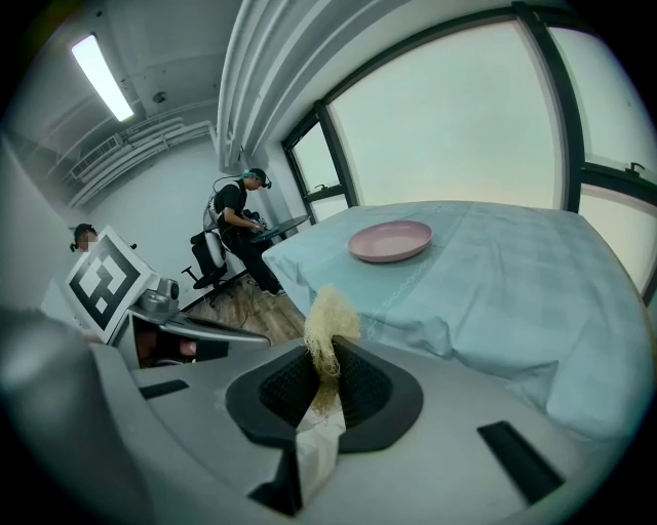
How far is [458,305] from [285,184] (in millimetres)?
2163

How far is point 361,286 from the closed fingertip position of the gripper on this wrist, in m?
0.241

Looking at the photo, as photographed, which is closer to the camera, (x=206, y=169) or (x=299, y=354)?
(x=299, y=354)

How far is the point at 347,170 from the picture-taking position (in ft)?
4.333

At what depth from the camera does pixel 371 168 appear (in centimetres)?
116.7

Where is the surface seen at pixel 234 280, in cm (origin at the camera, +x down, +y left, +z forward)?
(38.7, 164.4, 251.8)

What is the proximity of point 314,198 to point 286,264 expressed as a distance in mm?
1507

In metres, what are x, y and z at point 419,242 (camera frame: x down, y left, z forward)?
(-0.046, -0.262, 0.399)

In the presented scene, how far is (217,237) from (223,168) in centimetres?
155.2

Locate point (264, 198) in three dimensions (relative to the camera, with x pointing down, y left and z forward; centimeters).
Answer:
(-100.3, 103.3, 237.3)

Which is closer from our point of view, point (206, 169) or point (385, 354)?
point (385, 354)

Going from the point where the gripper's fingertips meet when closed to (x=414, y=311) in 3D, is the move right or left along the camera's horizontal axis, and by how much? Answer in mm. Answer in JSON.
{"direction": "right", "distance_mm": 150}

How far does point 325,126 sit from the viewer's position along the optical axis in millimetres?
1140

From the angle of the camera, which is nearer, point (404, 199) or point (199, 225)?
point (404, 199)

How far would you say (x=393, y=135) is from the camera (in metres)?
0.878

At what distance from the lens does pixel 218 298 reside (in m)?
2.194

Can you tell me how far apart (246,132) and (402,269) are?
230.9 centimetres

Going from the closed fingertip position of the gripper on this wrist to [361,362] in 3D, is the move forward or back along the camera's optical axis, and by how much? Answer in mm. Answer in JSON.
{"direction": "back", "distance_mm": 34}

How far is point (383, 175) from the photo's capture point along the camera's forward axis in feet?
3.676

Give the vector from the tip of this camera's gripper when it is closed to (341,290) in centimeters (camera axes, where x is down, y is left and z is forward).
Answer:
(1.9, -4.0, 23.7)

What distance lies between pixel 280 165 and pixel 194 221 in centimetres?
170.4

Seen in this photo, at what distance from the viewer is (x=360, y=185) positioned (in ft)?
4.387

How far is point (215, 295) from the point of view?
2172 mm

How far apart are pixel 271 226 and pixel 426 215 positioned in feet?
7.950

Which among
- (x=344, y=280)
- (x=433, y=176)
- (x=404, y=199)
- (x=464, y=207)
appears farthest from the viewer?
(x=404, y=199)

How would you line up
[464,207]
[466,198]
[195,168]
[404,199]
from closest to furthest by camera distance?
1. [464,207]
2. [466,198]
3. [404,199]
4. [195,168]

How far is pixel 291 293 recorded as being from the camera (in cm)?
74.0
